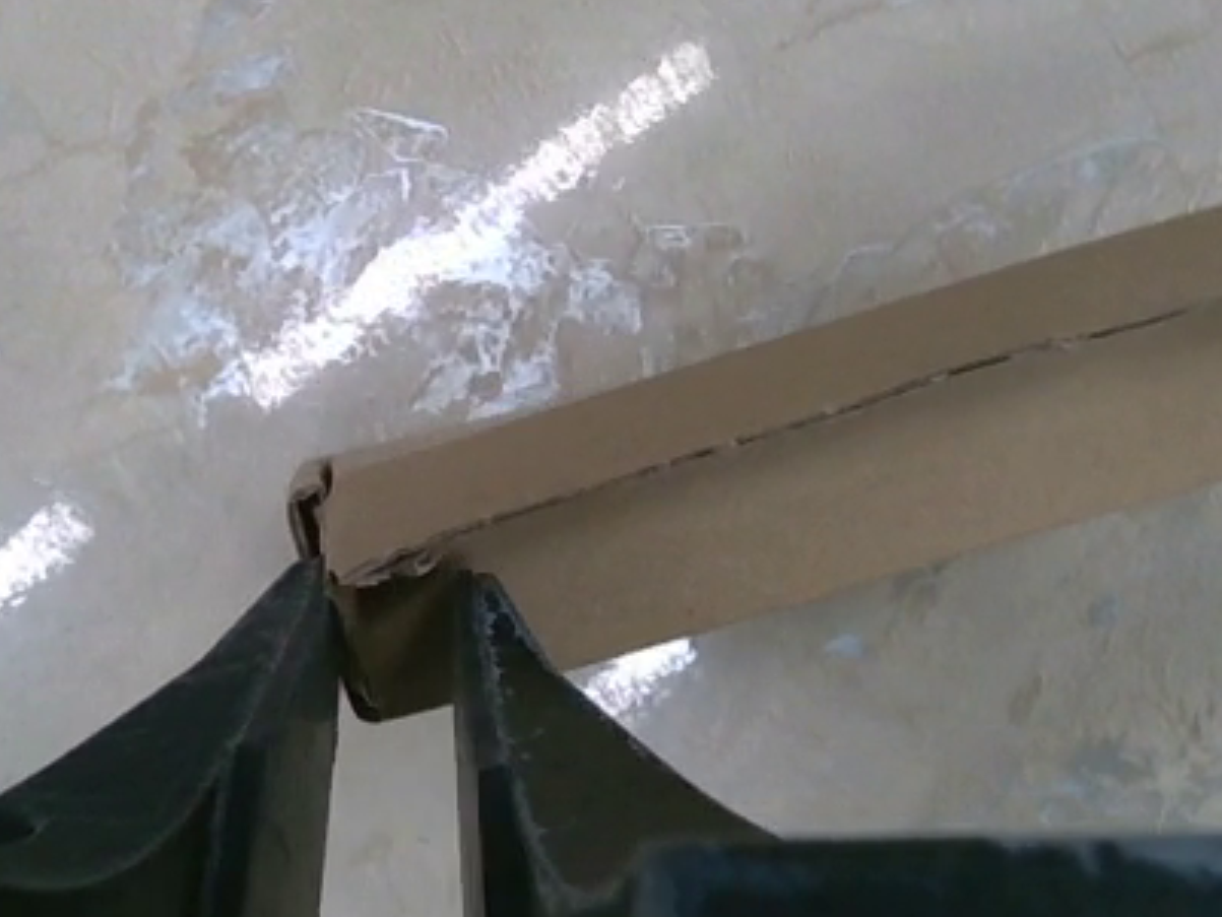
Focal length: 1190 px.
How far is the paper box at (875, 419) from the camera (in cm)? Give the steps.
Real span ≈ 3.7 cm
Edges: (846, 317), (916, 564)
Span in pixels = √((916 − 846)² + (564 − 317)²) = 257 px
Depth = focal length × real span / span in pixels = 1190 × 3.7 / 257 = 17.1 cm
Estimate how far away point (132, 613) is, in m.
0.28
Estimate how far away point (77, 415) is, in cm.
28.0
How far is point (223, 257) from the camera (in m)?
0.29
